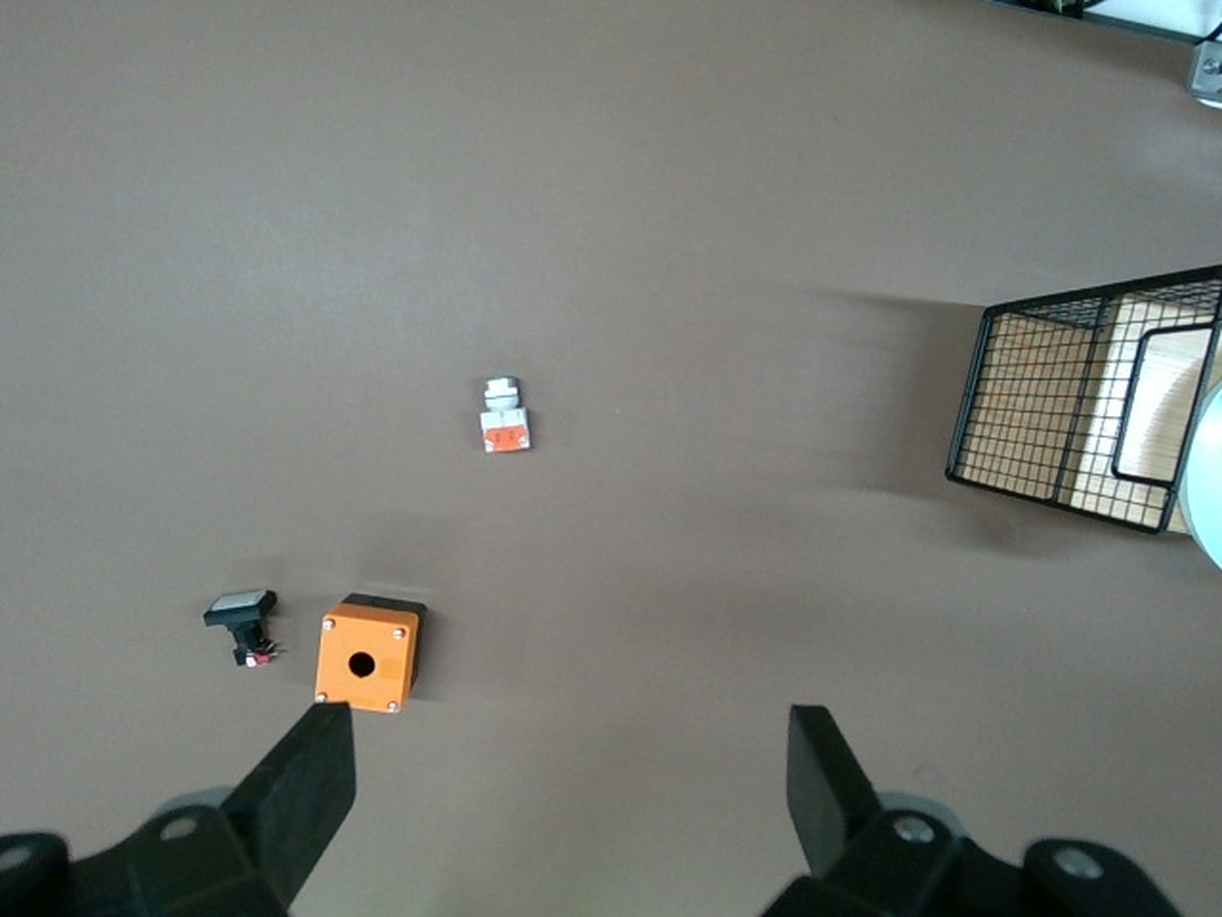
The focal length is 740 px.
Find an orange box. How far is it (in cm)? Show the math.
Position in the image: (371, 635)
Edges: (321, 645), (417, 660)
Size in the image = √((417 - 321)² + (660 - 645)²) = 97 px
Real size ≈ 7.9 cm
Depth = focal length × real size / size in the image = 740 × 7.9 / 97 = 60.3 cm
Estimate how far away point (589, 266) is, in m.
0.640
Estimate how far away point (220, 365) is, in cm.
63.8
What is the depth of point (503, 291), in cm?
64.0
